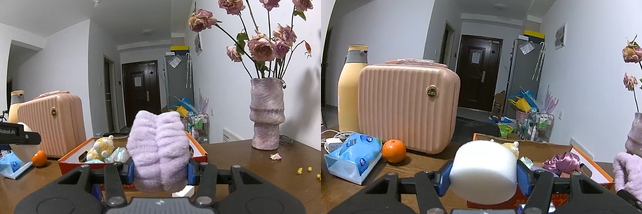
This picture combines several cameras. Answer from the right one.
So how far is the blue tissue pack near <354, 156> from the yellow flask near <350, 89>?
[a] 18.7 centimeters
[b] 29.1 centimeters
b
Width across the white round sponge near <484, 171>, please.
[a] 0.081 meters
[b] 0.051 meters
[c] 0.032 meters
b
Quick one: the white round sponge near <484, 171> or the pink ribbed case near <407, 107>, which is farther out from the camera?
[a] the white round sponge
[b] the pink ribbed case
b
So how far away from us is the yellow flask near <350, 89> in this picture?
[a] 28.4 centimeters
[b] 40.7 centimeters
b
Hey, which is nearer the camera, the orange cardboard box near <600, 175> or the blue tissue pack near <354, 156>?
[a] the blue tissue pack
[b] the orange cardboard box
a
